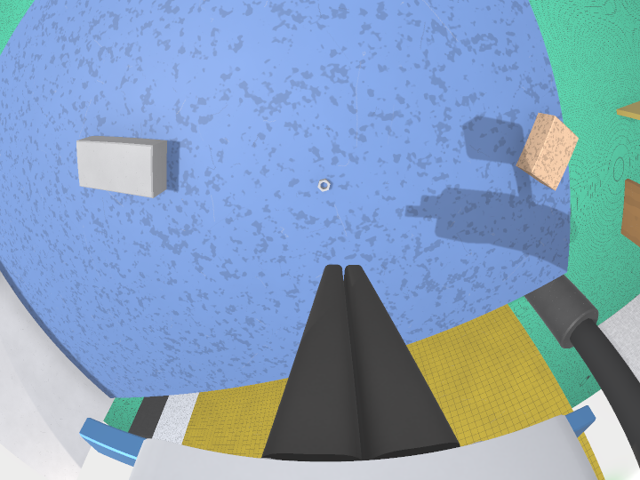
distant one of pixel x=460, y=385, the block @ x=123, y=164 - pixel x=460, y=385
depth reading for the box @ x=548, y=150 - 7.6 inches
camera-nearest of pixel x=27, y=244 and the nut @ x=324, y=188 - the nut @ x=324, y=188
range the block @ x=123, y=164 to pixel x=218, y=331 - 9.0 inches
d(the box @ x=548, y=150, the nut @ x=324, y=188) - 8.4 inches
